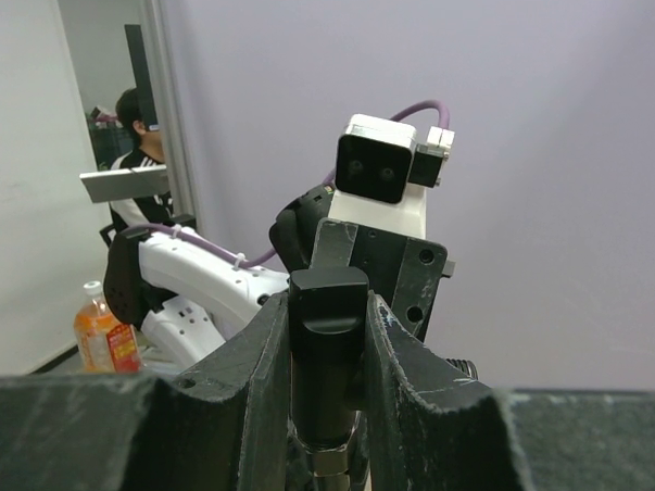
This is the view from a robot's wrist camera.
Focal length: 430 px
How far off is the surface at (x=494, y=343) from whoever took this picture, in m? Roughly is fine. 0.68 metres
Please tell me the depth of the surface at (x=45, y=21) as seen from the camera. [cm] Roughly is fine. 242 centimetres
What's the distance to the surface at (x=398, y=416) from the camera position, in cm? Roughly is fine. 6 centimetres
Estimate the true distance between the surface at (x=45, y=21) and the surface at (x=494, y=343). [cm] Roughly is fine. 292 centimetres
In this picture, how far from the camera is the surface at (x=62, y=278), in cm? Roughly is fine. 245 centimetres
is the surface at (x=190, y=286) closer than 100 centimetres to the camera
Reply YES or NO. YES
